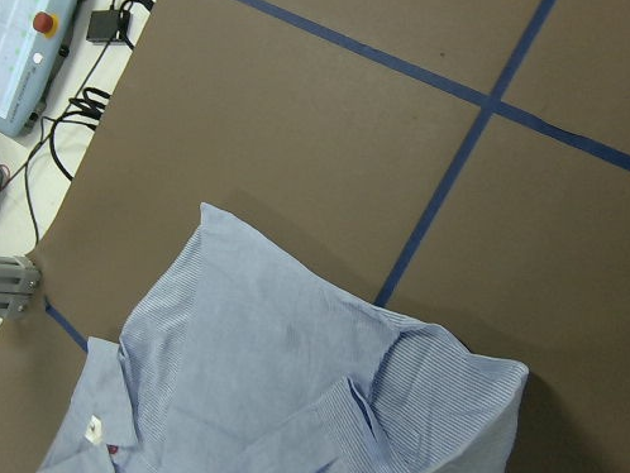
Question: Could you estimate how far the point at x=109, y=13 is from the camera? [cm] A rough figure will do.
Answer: ~83cm

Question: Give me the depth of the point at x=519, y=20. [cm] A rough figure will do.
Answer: ~44cm

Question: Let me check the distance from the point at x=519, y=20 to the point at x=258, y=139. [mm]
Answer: ~247mm

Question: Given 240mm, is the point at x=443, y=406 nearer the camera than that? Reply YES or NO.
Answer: NO

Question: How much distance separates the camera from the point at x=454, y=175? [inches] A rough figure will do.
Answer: ~18in

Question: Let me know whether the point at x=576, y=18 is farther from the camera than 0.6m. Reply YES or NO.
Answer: NO

